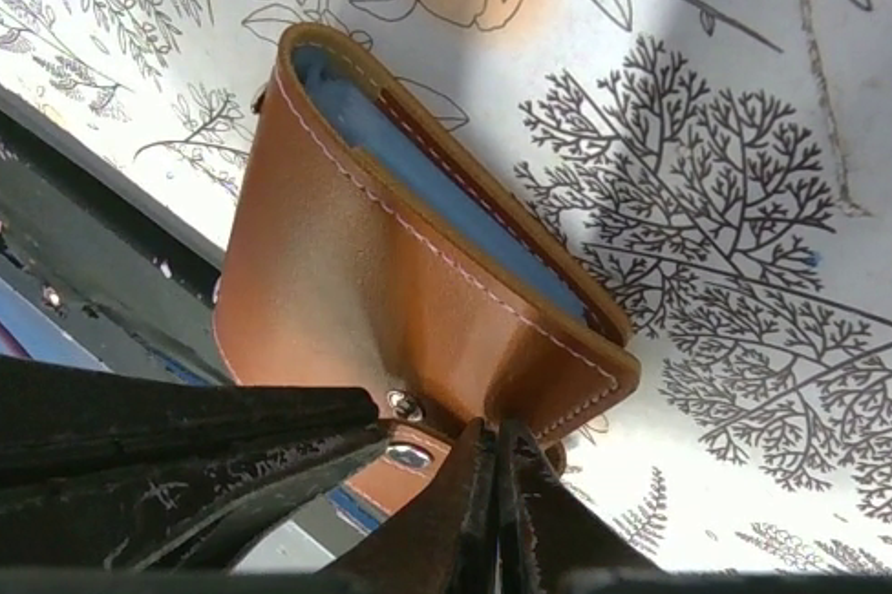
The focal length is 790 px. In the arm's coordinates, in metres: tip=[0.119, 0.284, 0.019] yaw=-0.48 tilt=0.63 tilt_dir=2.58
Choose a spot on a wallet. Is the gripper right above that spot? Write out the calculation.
Wallet: pixel (406, 293)
Where the gripper would land: (544, 383)
Gap right in the image: about -0.018 m
Gap up in the image: about 0.029 m
Image right, in the arm's axes = (cos(yaw), sin(yaw)) = (cos(-0.48), sin(-0.48)) = (0.887, -0.462)
Image up, in the arm's axes = (-sin(yaw), cos(yaw)) = (0.462, 0.887)
Move = gap right * image right + gap up * image up = -0.018 * (0.887, -0.462) + 0.029 * (0.462, 0.887) = (-0.003, 0.034) m
New position = tip + move = (0.119, 0.284) + (-0.003, 0.034) = (0.116, 0.318) m
Length of the move = sqrt((-0.003)^2 + 0.034^2) = 0.034 m
Lined up (within 0.02 m)? 0.034 >= 0.02, so no
